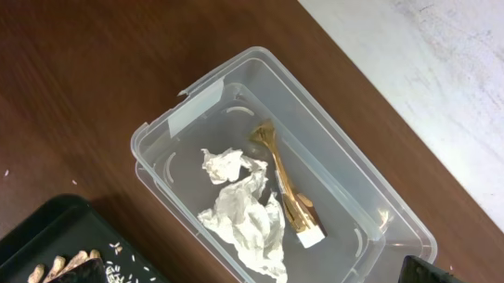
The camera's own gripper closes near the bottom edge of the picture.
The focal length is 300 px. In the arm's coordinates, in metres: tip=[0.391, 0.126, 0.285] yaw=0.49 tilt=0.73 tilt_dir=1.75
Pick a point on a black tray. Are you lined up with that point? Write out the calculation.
Black tray: at (64, 230)
Where the gripper would land if lowered straight down: (192, 247)
Error right in the image ≈ -0.142 m
Error up in the image ≈ 0.018 m
Image right, in the arm's axes = (cos(yaw), sin(yaw)) = (cos(0.49), sin(0.49)) = (0.882, 0.471)
Image up, in the arm's axes = (-sin(yaw), cos(yaw)) = (-0.471, 0.882)
Move = error right · image right + error up · image up = -0.142 · (0.882, 0.471) + 0.018 · (-0.471, 0.882) = (-0.134, -0.051) m
Goal = tip + move = (0.391, 0.126) + (-0.134, -0.051) = (0.257, 0.075) m
Length of the move = √((-0.134)² + (-0.051)²) = 0.143 m
Lined up (within 0.02 m)? 0.143 ≥ 0.02, so no
